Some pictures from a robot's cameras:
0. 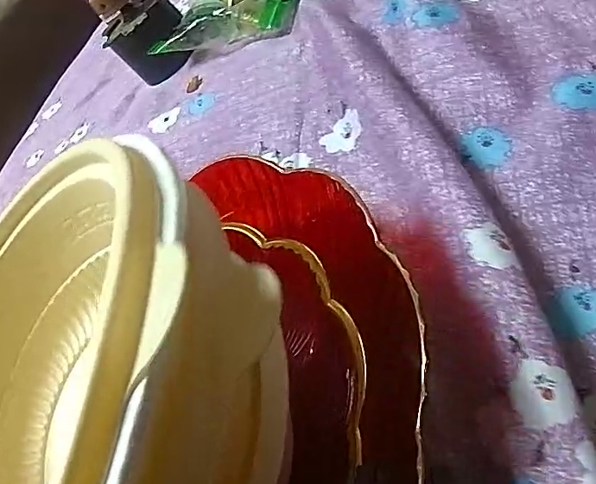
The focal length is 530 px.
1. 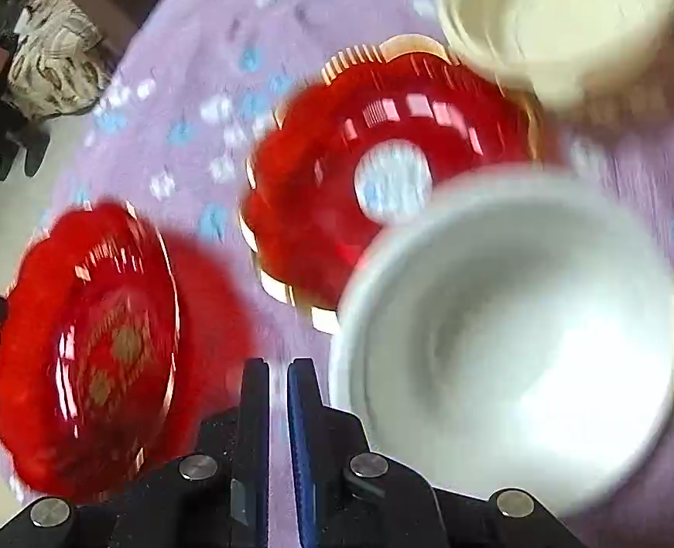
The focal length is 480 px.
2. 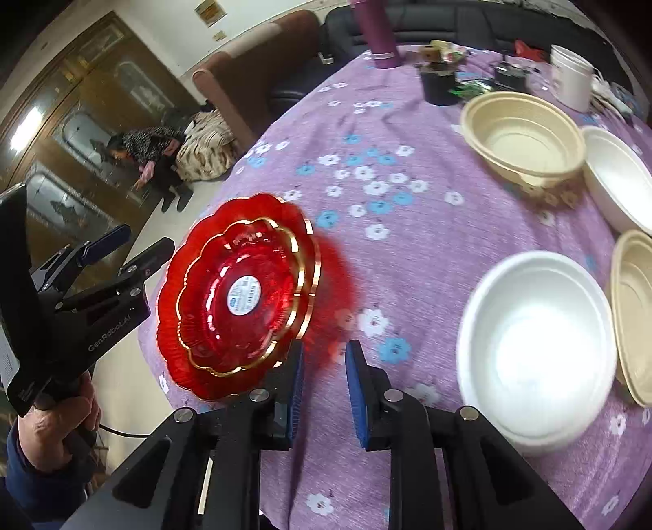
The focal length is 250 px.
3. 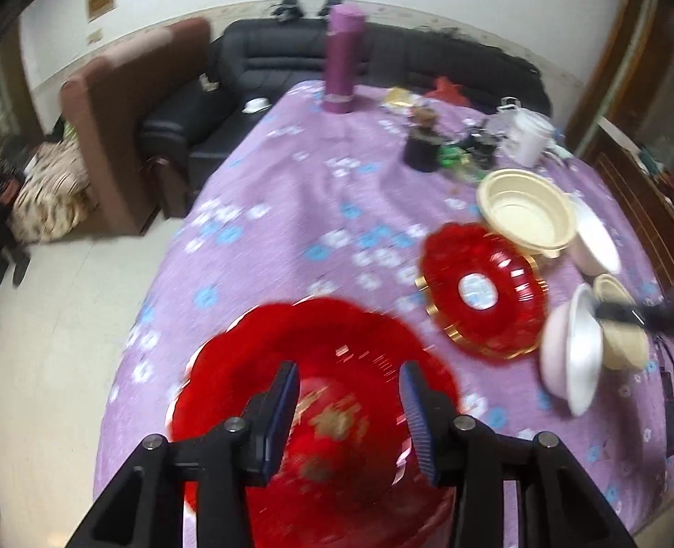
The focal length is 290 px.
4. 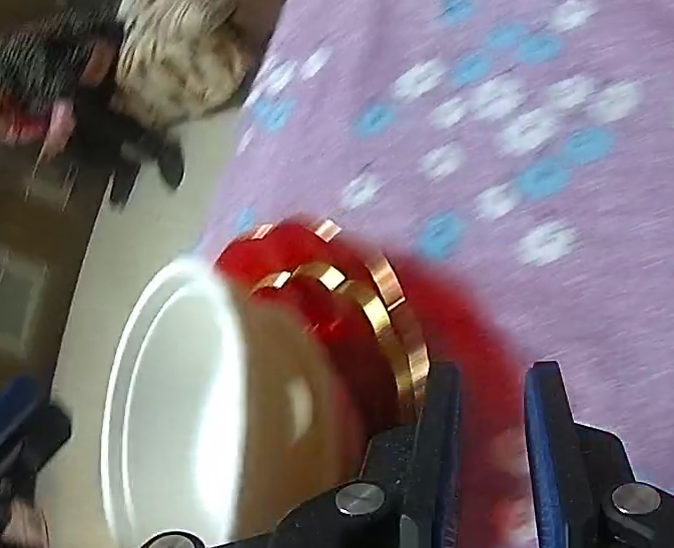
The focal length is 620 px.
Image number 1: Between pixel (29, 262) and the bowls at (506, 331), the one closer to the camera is the bowls at (506, 331).
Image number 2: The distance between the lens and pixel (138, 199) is 220 cm.
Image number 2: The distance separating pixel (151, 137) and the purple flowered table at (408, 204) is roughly 235 cm.
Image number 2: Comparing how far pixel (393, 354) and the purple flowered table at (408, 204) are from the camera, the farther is the purple flowered table at (408, 204).
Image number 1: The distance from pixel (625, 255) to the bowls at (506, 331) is 6 cm.
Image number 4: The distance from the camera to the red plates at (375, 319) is 25 cm.
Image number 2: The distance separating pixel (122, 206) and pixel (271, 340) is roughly 301 cm.
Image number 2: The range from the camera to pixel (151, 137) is 153 cm.
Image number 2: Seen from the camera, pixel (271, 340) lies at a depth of 19 cm.
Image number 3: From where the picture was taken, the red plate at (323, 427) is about 19 cm away.
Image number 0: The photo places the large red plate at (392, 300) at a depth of 13 cm.
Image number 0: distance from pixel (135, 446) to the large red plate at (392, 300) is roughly 8 cm
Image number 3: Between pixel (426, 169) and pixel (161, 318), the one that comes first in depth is pixel (161, 318).
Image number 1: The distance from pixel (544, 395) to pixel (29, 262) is 36 cm.
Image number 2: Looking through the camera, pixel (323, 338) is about 20 cm away.
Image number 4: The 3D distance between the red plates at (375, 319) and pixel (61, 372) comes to 298 cm.
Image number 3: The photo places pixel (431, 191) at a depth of 37 cm.
